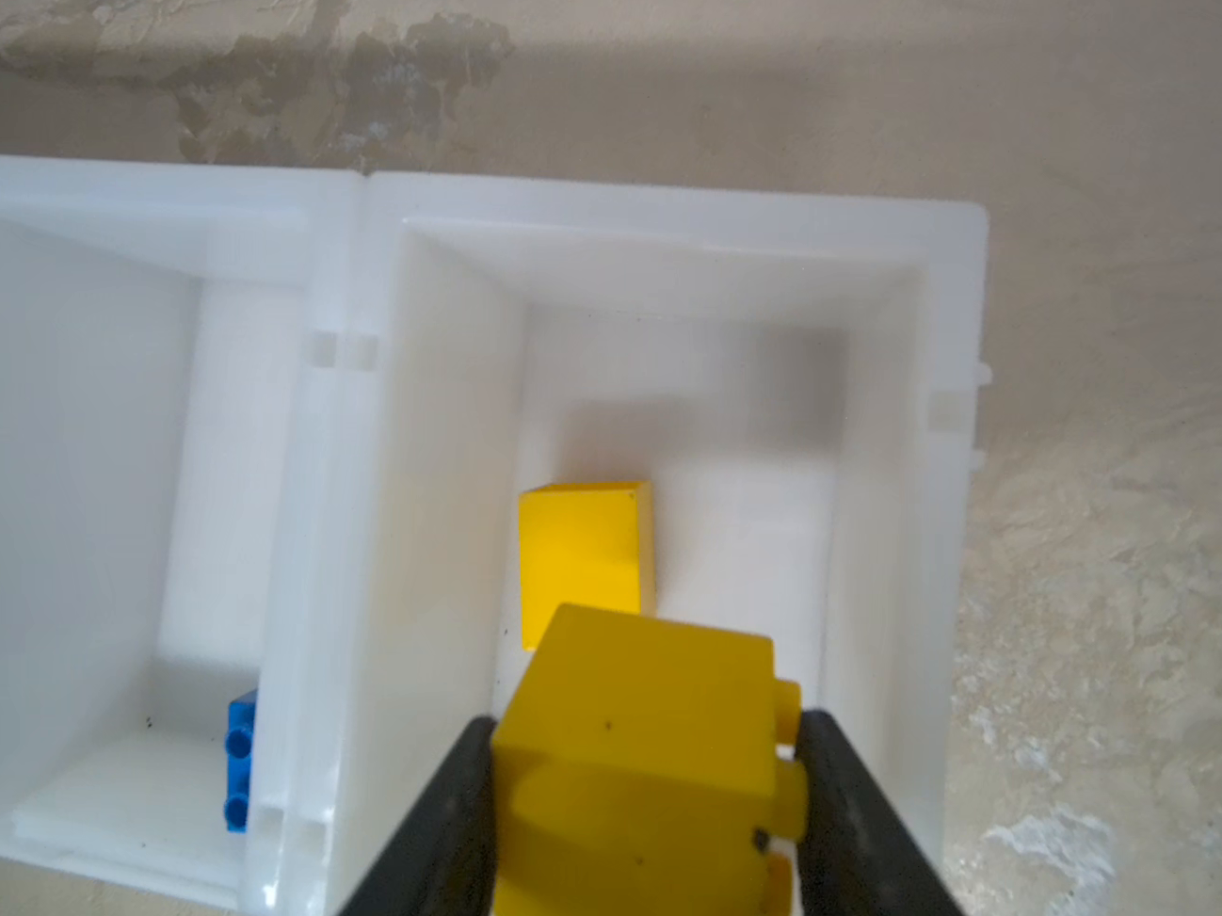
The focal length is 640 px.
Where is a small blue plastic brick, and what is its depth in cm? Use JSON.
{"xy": [234, 729], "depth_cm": 17.0}
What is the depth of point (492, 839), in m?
0.09
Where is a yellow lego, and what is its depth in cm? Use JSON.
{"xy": [649, 792], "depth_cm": 7.9}
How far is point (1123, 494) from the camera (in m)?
0.18
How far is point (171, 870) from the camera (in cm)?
16.8
